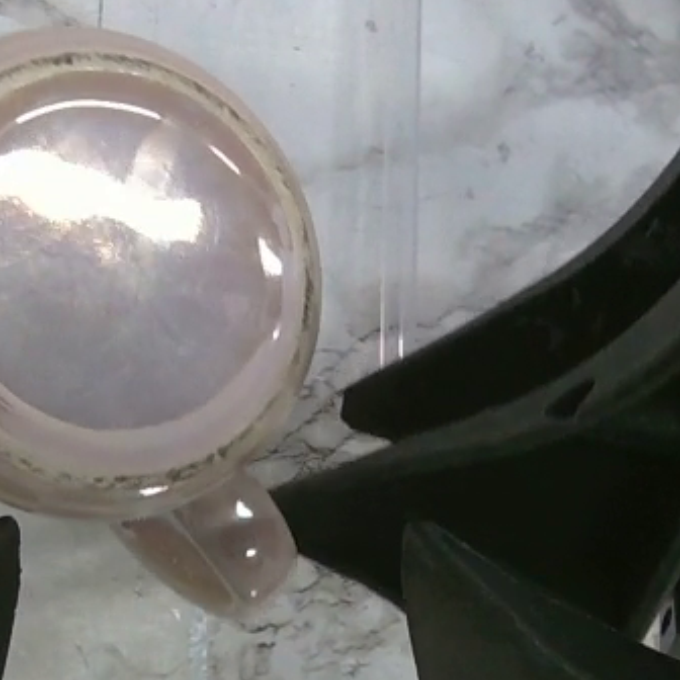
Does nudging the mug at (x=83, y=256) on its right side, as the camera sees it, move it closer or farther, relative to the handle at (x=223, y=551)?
Farther

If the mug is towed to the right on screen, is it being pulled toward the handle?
Yes

